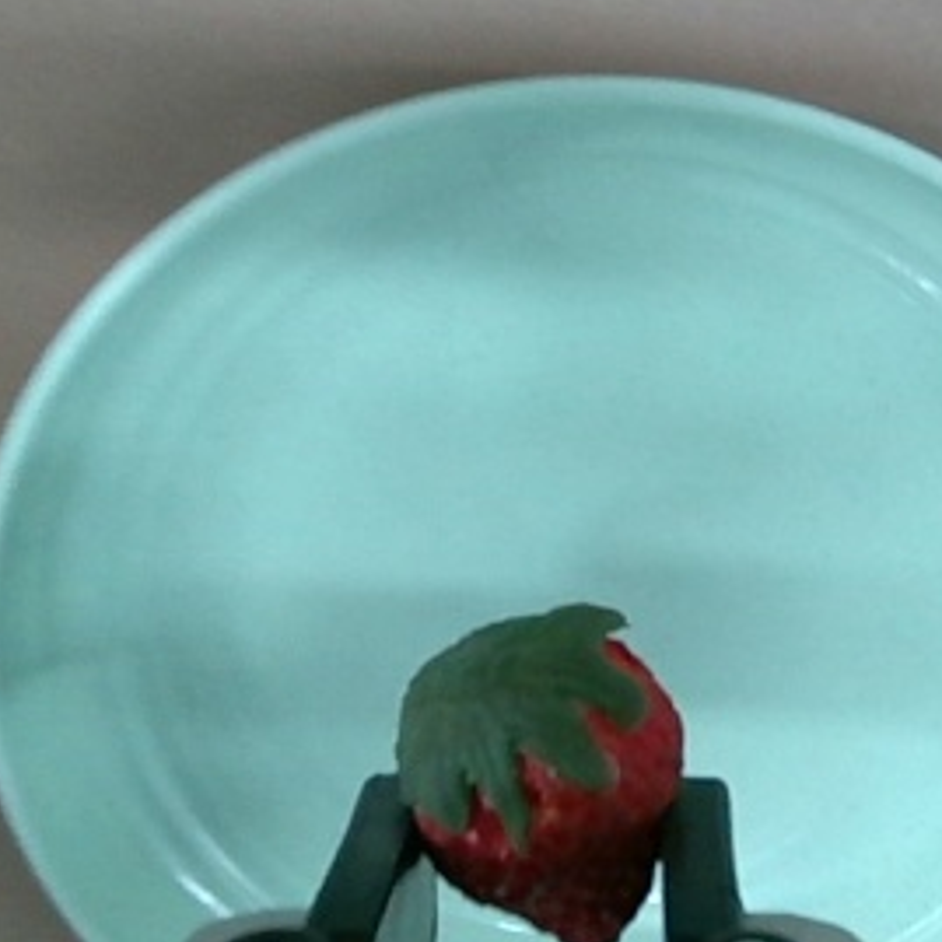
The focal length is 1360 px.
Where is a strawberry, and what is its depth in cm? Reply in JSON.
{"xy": [541, 740], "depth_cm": 14.0}
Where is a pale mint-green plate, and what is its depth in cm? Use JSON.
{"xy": [691, 355], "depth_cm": 21.9}
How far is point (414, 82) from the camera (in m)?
0.21
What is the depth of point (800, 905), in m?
0.25
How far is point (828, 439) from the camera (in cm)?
22.4
